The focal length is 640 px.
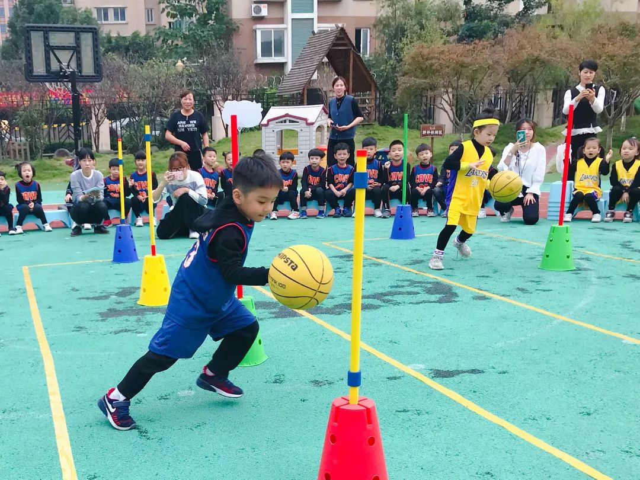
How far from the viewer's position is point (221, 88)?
30.1m

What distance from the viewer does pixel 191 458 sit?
3.37 meters

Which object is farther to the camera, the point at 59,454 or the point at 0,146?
the point at 0,146

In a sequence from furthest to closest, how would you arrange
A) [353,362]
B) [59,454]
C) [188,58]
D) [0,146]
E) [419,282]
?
[188,58], [0,146], [419,282], [59,454], [353,362]

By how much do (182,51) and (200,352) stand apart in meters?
36.6

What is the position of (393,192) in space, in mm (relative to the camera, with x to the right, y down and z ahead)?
(1483, -967, 12875)

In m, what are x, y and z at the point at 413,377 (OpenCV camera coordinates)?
(0.66, 0.96, 4.45)

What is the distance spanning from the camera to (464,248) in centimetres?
829

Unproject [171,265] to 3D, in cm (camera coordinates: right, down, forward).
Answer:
(-194, 33, 832)

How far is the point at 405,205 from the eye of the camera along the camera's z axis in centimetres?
971

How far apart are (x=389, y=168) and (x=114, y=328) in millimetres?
8279

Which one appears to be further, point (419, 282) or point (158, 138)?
point (158, 138)

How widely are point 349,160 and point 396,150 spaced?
978 mm

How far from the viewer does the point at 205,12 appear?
1615 inches

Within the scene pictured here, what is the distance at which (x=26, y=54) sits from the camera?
14.1 metres

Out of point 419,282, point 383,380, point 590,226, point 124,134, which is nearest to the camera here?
point 383,380

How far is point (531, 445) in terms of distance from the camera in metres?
3.46

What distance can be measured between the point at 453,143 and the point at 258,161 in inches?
296

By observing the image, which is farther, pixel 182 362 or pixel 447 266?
pixel 447 266

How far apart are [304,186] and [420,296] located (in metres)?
6.95

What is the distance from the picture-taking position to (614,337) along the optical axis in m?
5.18

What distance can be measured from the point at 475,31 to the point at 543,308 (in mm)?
28114

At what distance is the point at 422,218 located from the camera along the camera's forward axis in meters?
12.3
